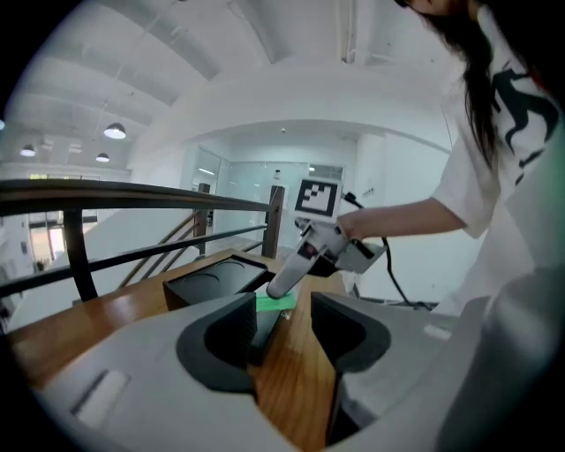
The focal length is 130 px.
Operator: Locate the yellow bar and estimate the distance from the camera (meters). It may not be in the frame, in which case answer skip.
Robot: skip
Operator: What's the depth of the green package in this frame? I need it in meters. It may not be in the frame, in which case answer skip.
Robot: 0.17 meters.
